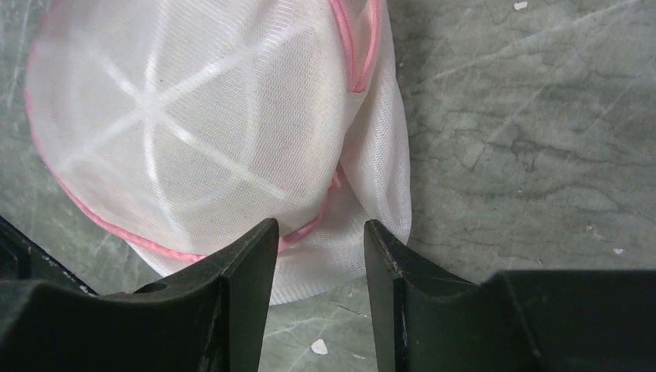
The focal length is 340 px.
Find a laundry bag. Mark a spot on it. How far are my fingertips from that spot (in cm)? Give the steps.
Where the fingertips would meet: at (321, 226), depth ≈ 14.9 cm
Laundry bag: at (215, 106), depth ≈ 12.7 cm
Ahead = object depth − fingertip depth = 12.7 − 14.9 = -2.2 cm
Right of the fingertips ≈ -3.9 cm
Down from the fingertips ≈ -4.8 cm
Total distance = √(ahead² + right² + down²) = √((-2.2)² + (-3.9)² + (-4.8)²) = 6.6 cm
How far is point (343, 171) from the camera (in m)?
0.147
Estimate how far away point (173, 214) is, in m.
0.148
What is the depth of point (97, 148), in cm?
14.6
